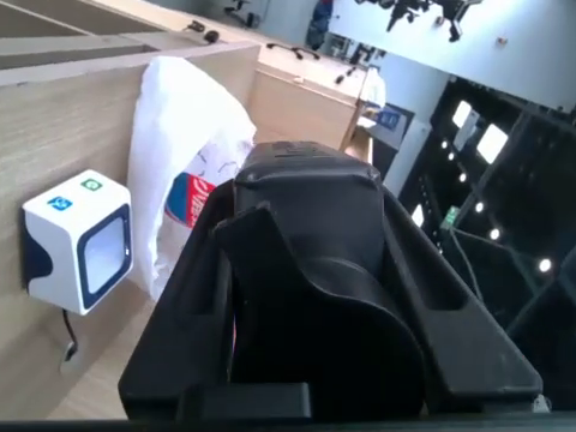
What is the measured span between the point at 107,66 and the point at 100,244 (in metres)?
0.18

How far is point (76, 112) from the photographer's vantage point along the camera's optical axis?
0.36 m

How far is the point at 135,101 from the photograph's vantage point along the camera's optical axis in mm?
454

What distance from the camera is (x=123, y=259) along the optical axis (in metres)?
0.43

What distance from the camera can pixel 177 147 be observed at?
1.420ft

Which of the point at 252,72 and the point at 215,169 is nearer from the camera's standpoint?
the point at 215,169

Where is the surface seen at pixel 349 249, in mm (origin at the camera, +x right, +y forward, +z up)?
(15, 94, -8)

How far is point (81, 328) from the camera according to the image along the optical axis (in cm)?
54.8

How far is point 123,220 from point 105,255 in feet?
0.14

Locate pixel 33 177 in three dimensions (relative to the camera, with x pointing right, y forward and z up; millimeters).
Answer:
(-230, 339, 35)

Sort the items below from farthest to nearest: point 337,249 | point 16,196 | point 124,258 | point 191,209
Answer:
point 191,209, point 124,258, point 16,196, point 337,249

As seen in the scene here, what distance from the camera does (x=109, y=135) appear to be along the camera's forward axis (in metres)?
0.43

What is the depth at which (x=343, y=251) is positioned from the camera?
0.305 feet

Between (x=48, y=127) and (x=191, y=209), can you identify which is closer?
(x=48, y=127)

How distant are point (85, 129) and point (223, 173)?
22.1cm

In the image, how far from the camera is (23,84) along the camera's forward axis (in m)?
0.29

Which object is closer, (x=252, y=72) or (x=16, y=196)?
(x=16, y=196)

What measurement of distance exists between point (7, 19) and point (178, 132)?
0.46m

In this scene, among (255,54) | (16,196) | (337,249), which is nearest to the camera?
(337,249)

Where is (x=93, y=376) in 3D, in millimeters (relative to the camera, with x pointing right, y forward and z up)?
(-313, 612, -258)

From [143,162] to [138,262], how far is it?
0.13 meters

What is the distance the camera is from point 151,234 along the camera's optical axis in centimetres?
46.2

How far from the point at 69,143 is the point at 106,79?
77 millimetres
